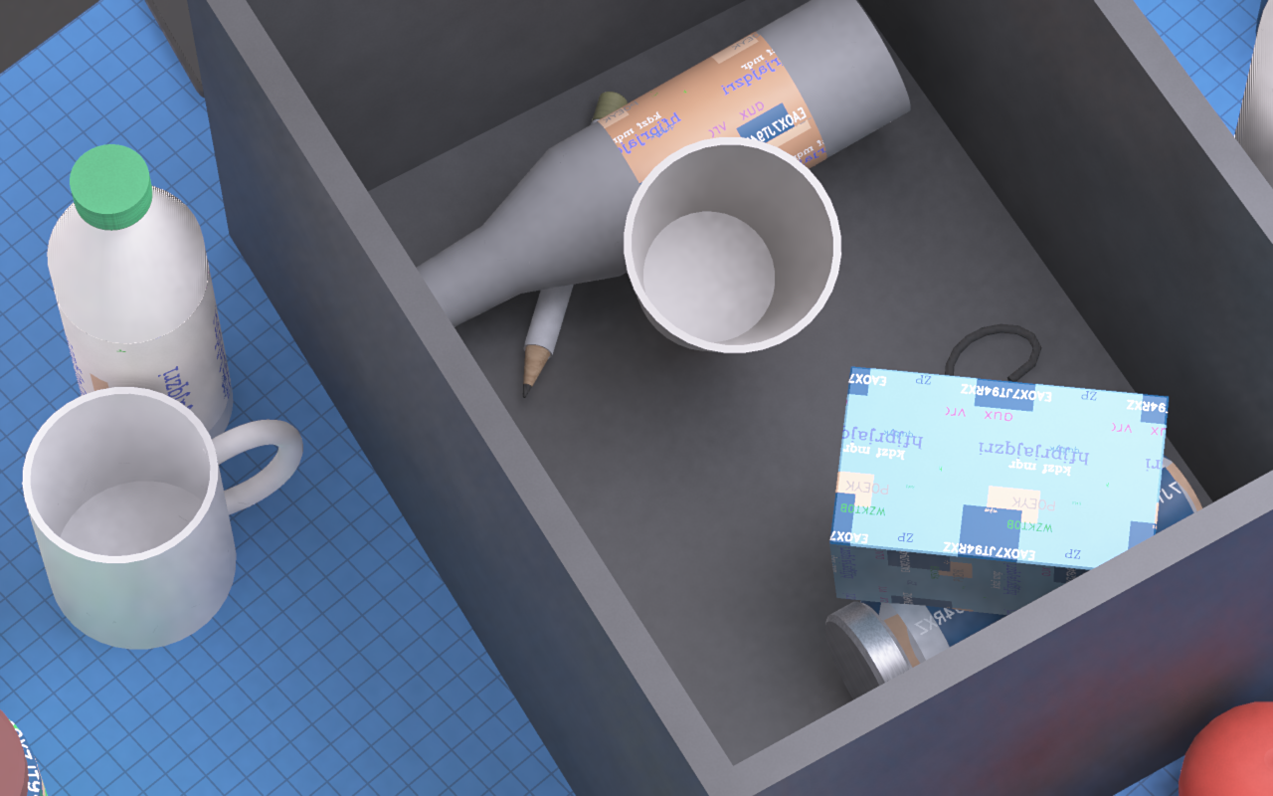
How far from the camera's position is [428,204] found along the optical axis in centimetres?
192.1

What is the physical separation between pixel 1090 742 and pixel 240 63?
16.19 inches

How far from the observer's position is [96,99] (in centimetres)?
194.8

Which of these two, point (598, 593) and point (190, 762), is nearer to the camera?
point (598, 593)

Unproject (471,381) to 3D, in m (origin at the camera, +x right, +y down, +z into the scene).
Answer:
(-0.059, -0.006, 1.641)

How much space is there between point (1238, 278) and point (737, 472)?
9.90 inches

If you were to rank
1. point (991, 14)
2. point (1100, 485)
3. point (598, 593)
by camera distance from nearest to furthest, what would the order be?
1. point (598, 593)
2. point (1100, 485)
3. point (991, 14)

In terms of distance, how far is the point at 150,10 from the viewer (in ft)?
6.444

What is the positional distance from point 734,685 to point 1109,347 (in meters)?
0.215

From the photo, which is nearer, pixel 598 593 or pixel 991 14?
pixel 598 593

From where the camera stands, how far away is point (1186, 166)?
1.705 m

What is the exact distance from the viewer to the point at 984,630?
1596 millimetres

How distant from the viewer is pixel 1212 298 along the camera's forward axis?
1746 mm

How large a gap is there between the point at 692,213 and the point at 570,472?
0.117 meters

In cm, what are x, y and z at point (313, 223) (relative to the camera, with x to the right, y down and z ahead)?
(-12.3, -6.6, 173.0)

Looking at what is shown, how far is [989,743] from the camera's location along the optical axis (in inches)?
65.48

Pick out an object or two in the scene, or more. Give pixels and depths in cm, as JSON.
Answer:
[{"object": "mug", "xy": [138, 501], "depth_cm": 185.9}, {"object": "bottle", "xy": [599, 170], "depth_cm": 184.7}]

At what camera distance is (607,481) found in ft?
6.112
